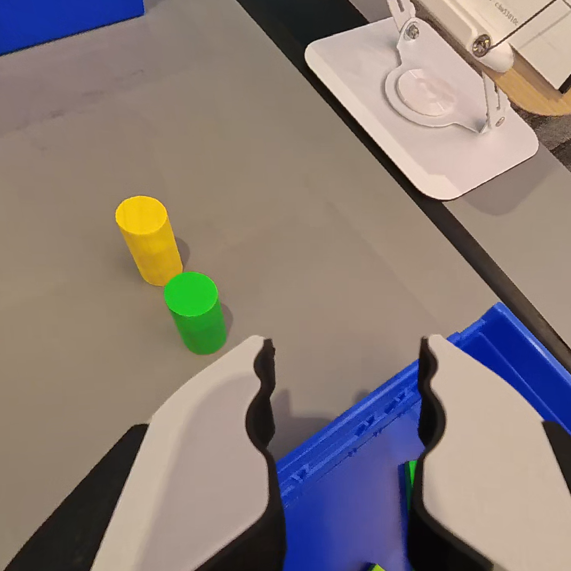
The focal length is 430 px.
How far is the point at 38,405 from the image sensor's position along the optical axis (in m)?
0.295

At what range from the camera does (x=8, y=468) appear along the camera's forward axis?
0.274 meters

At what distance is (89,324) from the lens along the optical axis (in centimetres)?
32.7

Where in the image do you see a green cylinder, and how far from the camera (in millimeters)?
(194,312), 267 millimeters

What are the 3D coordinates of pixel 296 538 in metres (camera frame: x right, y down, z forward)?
(0.007, 0.161, 0.250)

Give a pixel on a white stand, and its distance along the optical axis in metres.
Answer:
(421,113), 0.447 metres

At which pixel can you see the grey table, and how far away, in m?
(6, 351), 0.314 m

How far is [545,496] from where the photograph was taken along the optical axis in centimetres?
6.4

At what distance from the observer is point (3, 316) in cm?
32.7

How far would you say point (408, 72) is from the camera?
471 millimetres

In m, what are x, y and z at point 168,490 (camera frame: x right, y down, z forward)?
(-0.021, 0.037, 0.076)

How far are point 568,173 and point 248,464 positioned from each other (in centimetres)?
49.1

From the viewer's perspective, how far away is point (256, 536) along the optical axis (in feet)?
0.213

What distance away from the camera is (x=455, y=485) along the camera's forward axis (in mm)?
69

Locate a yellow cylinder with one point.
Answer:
(147,239)
